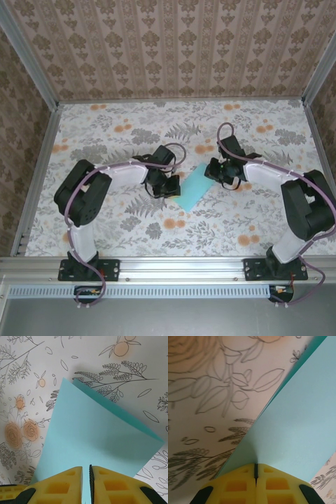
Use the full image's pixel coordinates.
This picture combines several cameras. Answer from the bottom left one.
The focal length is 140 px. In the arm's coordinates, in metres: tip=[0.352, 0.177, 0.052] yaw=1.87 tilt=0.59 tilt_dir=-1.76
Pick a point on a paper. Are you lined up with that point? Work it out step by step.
Paper: pixel (91, 430)
Where the gripper would land: (106, 452)
Error right in the picture ≈ -0.016 m
Error up in the picture ≈ 0.020 m
Picture right, in the arm's axes = (cos(yaw), sin(yaw)) = (cos(1.87), sin(1.87)) = (-0.295, 0.956)
Picture up, in the arm's axes = (-sin(yaw), cos(yaw)) = (-0.956, -0.295)
Move = error right × picture right + error up × picture up = -0.016 × (-0.295, 0.956) + 0.020 × (-0.956, -0.295) = (-0.014, -0.021) m
Goal = tip + move = (0.352, 0.177) + (-0.014, -0.021) = (0.338, 0.156) m
Length of the move = √((-0.014)² + (-0.021)²) = 0.025 m
Lined up (within 0.02 m)? 0.025 ≥ 0.02, so no
